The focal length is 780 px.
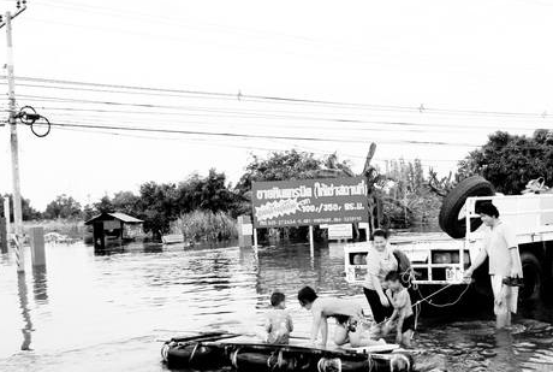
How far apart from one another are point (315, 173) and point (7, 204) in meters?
18.8

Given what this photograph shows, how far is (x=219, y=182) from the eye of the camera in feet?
195

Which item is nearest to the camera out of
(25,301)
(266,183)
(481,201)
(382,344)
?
(382,344)

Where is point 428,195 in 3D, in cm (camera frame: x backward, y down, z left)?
(-5043, 62, -986)

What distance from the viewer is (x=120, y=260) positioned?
36371 millimetres

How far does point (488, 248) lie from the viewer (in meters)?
11.7

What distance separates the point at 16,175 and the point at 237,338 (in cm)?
2482

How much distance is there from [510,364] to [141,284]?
1543cm

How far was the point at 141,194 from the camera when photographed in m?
65.4

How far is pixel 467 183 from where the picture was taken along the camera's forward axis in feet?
50.4

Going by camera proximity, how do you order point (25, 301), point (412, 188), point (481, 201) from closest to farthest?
1. point (481, 201)
2. point (25, 301)
3. point (412, 188)

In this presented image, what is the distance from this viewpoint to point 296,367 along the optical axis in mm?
9603

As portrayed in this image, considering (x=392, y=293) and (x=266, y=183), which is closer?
(x=392, y=293)

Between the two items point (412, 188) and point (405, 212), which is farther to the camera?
point (412, 188)

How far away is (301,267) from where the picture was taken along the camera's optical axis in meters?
27.3

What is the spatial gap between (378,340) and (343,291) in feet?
25.6

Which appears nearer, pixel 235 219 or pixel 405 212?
pixel 405 212

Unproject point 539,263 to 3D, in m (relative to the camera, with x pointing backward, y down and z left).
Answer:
(-15.39, 1.54, -5.26)

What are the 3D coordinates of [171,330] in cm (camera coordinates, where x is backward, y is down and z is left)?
(-1354, 249, 181)

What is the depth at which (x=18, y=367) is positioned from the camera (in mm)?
11650

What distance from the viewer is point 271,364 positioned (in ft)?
32.3

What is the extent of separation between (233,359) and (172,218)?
5304cm

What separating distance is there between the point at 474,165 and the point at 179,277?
27848 mm
